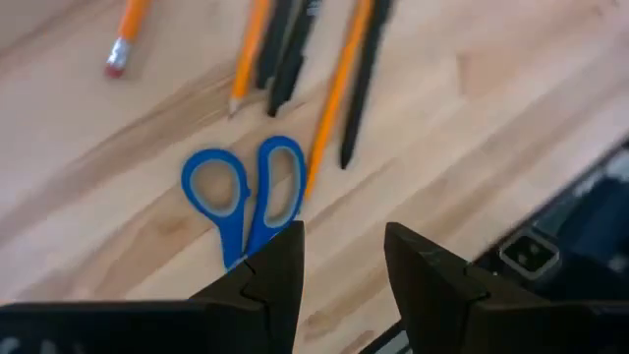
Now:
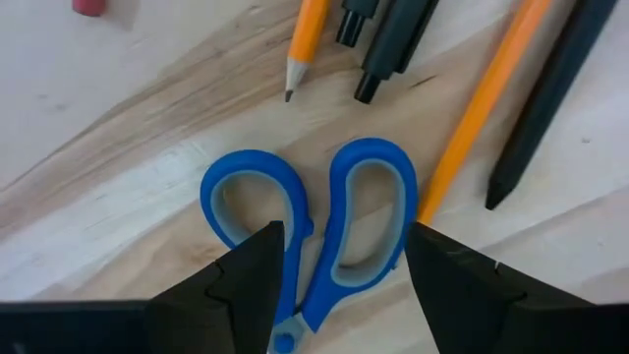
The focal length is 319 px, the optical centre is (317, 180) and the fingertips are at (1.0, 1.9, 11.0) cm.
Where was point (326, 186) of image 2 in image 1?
[255, 166]
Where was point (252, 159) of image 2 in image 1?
[215, 152]
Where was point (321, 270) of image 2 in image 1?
[257, 219]
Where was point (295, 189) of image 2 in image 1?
[240, 167]
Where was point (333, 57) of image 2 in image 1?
[254, 95]
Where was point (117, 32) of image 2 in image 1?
[128, 86]
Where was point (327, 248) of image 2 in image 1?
[259, 205]
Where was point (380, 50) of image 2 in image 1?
[278, 91]
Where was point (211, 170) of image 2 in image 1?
[188, 162]
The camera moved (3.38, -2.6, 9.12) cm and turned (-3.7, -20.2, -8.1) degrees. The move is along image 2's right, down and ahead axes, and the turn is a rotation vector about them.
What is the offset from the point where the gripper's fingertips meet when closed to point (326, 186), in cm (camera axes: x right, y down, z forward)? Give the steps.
Same point in image 1: (255, 166)
Lens distortion: small
Without the rotation = (255, 166) rotated by (3.7, 20.2, 8.1) degrees = (372, 145)
Parallax in x = 372 - 326 = 46 px
Pixels from centre = 372 - 317 = 55 px
Depth = (focal length * move right - pixels from centre * move ahead) / parallax = (319 * 3.38 - 55 * 9.12) / 46 = (1078.22 - 501.6) / 46 = 576.62 / 46 = 12.5 cm
Right of the camera = (x - centre x) * depth / focal length = (326 - 317) * 12.5 / 319 = 0.4 cm
Down from the camera = (y - centre y) * depth / focal length = (186 - 180) * 12.5 / 319 = 0.2 cm
From the fingertips = (right, down, depth) - fingertips = (0.4, 0.2, 12.5) - (1.0, 1.9, 11.0) = (-0.6, -1.7, 1.5) cm
Between the fingers? no
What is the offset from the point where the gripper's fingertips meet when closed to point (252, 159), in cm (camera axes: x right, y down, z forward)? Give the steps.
Same point in image 1: (215, 152)
Lens distortion: small
Without the rotation = (215, 152) rotated by (3.7, 20.2, 8.1) degrees = (336, 127)
Parallax in x = 336 - 252 = 84 px
Pixels from centre = 336 - 317 = 19 px
Depth = (focal length * move right - pixels from centre * move ahead) / parallax = (319 * 3.38 - 19 * 9.12) / 84 = (1078.22 - 173.28) / 84 = 904.94 / 84 = 10.8 cm
Right of the camera = (x - centre x) * depth / focal length = (252 - 317) * 10.8 / 319 = -2.2 cm
Down from the camera = (y - centre y) * depth / focal length = (159 - 180) * 10.8 / 319 = -0.7 cm
From the fingertips = (right, down, depth) - fingertips = (-2.2, -0.7, 10.8) - (1.0, 1.9, 11.0) = (-3.2, -2.6, -0.2) cm
Between the fingers? no
